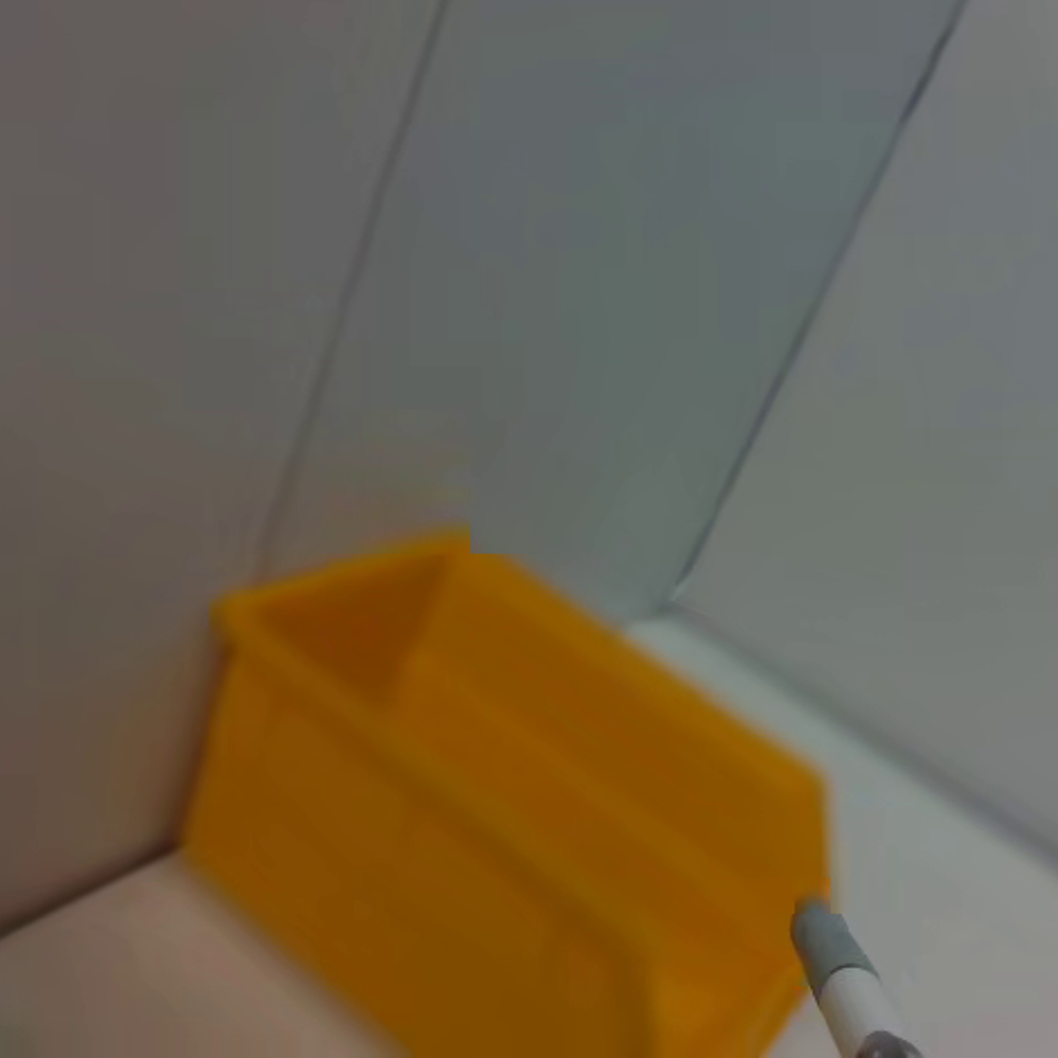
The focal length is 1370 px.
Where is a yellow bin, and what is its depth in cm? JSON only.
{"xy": [507, 834], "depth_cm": 41.7}
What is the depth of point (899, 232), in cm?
75.2
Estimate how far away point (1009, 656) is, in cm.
77.6
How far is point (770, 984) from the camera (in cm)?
51.0
